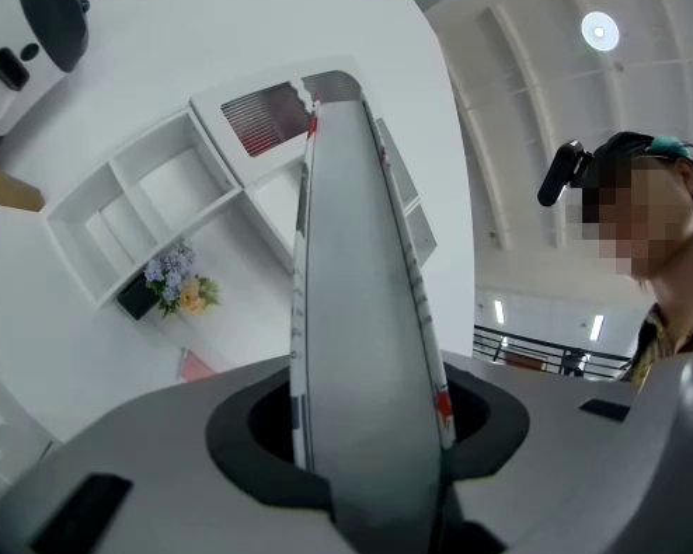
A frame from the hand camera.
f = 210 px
Q1. How far is the book at x=361, y=310 from the spot at x=365, y=220? Answer in a sentence.
A1. In the real scene, the book at x=361, y=310 and the spot at x=365, y=220 are separated by 4.0 cm, point to point.

Q2. How far is the spot at x=247, y=401 from the spot at x=455, y=390? Answer in a sentence.
A2. In the real scene, the spot at x=247, y=401 and the spot at x=455, y=390 are separated by 7.4 cm, point to point.

Q3. How far is the spot at x=330, y=269 from the spot at x=373, y=303? Answer in a sentence.
A3. In the real scene, the spot at x=330, y=269 and the spot at x=373, y=303 are separated by 2.2 cm, point to point.

Q4. How far is the spot at x=323, y=306 from the spot at x=436, y=380? Answer in a sentence.
A4. In the real scene, the spot at x=323, y=306 and the spot at x=436, y=380 are separated by 5.0 cm, point to point.

